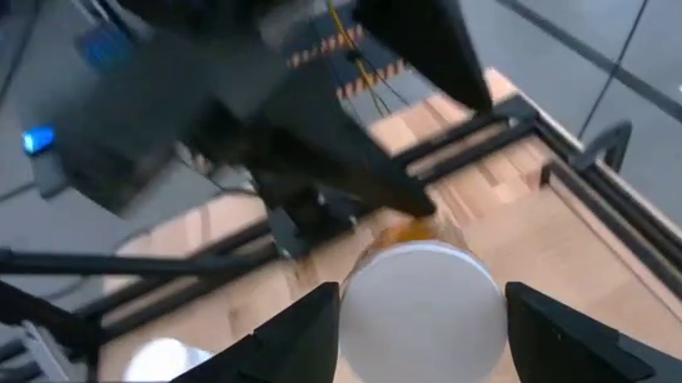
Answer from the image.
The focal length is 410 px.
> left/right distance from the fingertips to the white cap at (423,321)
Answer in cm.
Left: 0.1 centimeters
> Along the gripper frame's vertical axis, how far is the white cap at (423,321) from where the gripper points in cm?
Down: 0.7 centimeters
